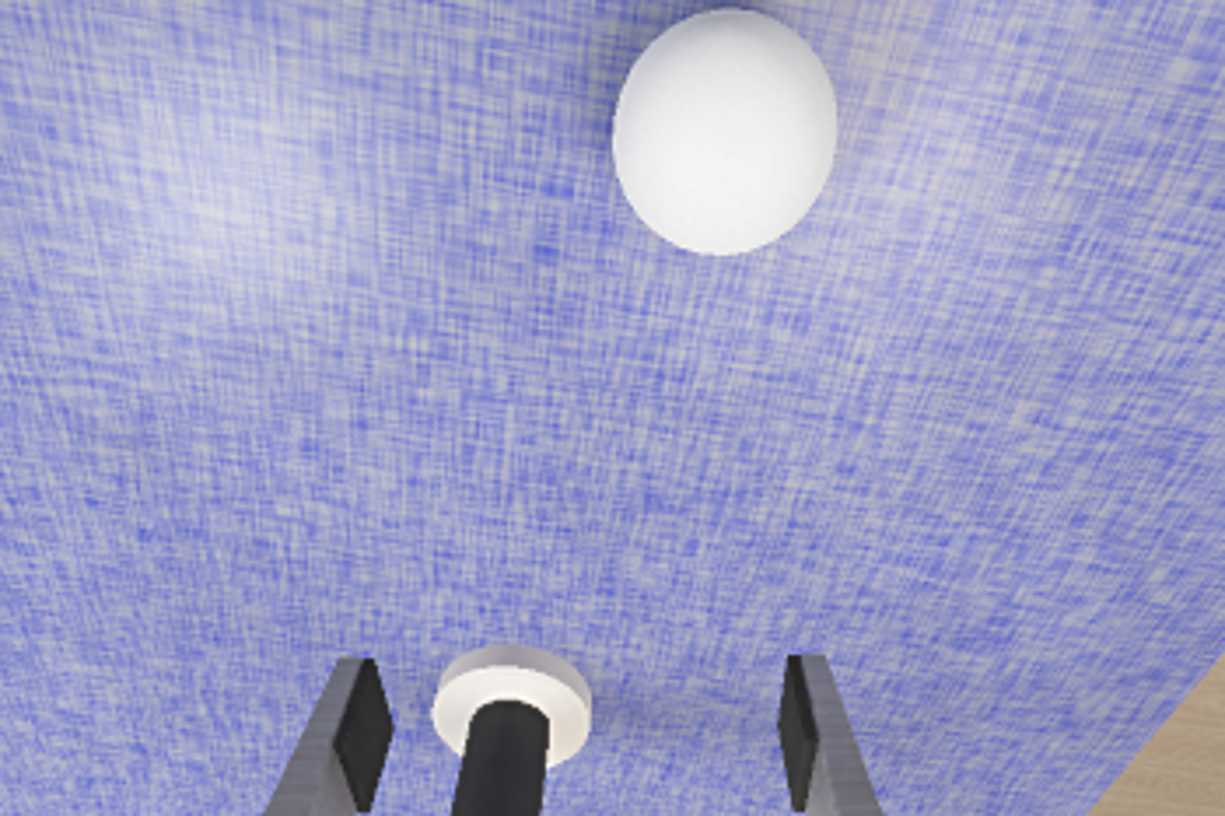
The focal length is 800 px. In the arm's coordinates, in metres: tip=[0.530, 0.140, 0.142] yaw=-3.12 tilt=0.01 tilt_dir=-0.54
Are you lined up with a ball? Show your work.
Ball: pixel (726, 131)
Where the gripper would land: (615, 269)
Error right in the picture ≈ 0.035 m
Error up in the picture ≈ 0.063 m
Picture right, in the arm's axes = (cos(yaw), sin(yaw)) = (cos(-3.12), sin(-3.12)) = (-1.000, -0.022)
Picture up, in the arm's axes = (-sin(yaw), cos(yaw)) = (0.022, -1.000)
Move = error right × picture right + error up × picture up = 0.035 × (-1.000, -0.022) + 0.063 × (0.022, -1.000) = (-0.034, -0.064) m
Goal = tip + move = (0.530, 0.140) + (-0.034, -0.064) = (0.496, 0.076) m
Distance to move = √((-0.034)² + (-0.064)²) = 0.072 m
Lined up (within 0.02 m)? 0.072 ≥ 0.02, so no
